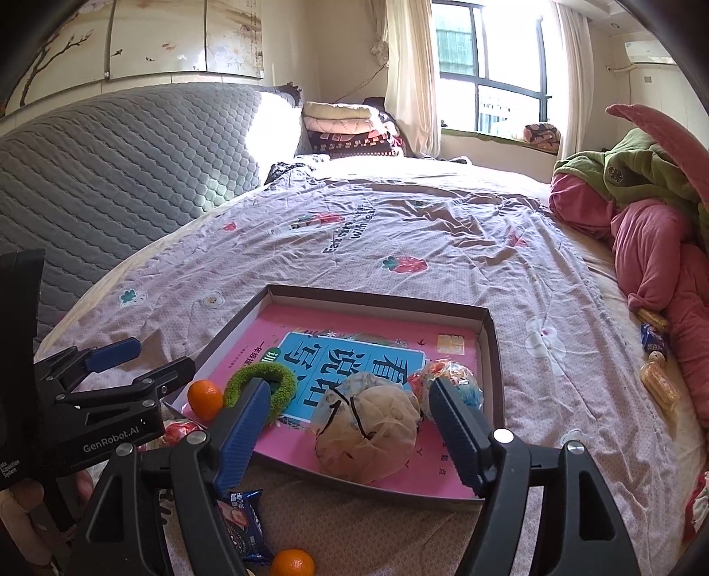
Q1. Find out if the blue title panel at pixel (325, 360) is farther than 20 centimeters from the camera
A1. Yes

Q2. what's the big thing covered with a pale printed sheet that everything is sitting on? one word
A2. bed

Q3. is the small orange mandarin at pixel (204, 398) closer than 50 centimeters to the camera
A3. Yes

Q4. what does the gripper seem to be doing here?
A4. it looks like it's moving small items into or out of the shallow box on the bed.

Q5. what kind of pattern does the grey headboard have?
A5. quilted wavy stitching

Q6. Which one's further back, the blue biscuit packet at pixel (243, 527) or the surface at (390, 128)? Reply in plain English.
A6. Probably the surface at (390, 128).

